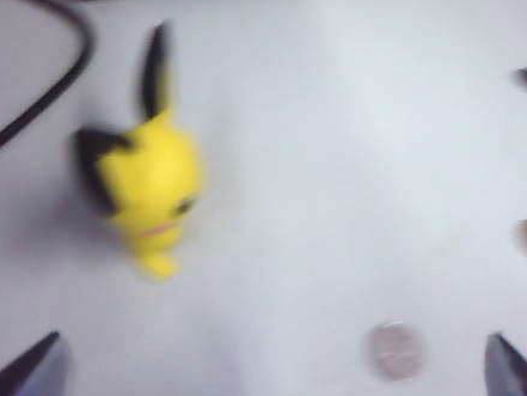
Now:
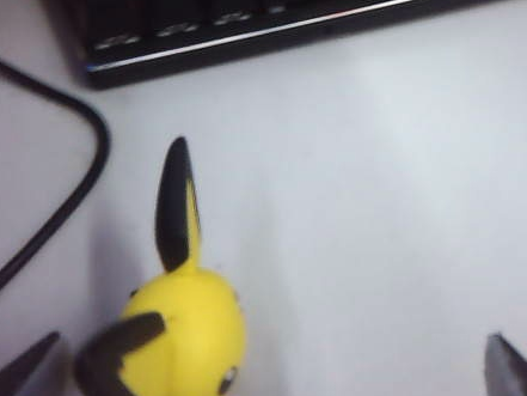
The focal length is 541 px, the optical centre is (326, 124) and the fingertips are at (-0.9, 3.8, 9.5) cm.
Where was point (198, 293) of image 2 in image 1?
[167, 135]
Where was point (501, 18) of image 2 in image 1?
out of view
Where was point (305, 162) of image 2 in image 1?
[262, 72]
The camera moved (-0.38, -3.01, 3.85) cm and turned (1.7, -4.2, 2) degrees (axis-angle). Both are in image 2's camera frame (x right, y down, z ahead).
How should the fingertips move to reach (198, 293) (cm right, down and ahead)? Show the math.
In image 1: (167, 135)
Lens distortion: small
Corrected for the turn = (167, 135) rotated by (-1.7, 4.2, -2) degrees = (210, 155)
Shift in y = 155 - 293 = -138 px
Pixels from centre = 155 - 124 = 31 px
Depth = (focal length * move down - pixels from centre * move ahead) / shift = (541 * (-3.01) - 31 * 3.85) / (-138) = (-1628.41 - 119.35) / (-138) = -1747.76 / (-138) = 12.7 cm
Right of the camera = (x - centre x) * depth / focal length = (198 - 326) * 12.7 / 541 = -3.0 cm
Down from the camera = (y - centre y) * depth / focal length = (293 - 124) * 12.7 / 541 = 4.0 cm
Offset = (right, down, depth) - fingertips = (-3.0, 4.0, 12.7) - (-0.9, 3.8, 9.5) = (-2.1, 0.2, 3.2) cm
Would closing now pinch that exact spot? no
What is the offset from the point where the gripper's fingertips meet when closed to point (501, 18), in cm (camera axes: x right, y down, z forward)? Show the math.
In image 1: out of view, so can't triangulate
Estimated depth ≈ 29.7 cm
Right of the camera = (x - centre x) * depth / focal length = (501 - 326) * 29.7 / 541 = 9.6 cm
Down from the camera = (y - centre y) * depth / focal length = (18 - 124) * 29.7 / 541 = -5.8 cm
Offset = (right, down, depth) - fingertips = (9.6, -5.8, 29.7) - (-0.9, 3.8, 9.5) = (10.5, -9.6, 20.2) cm
Would closing now pinch that exact spot? no
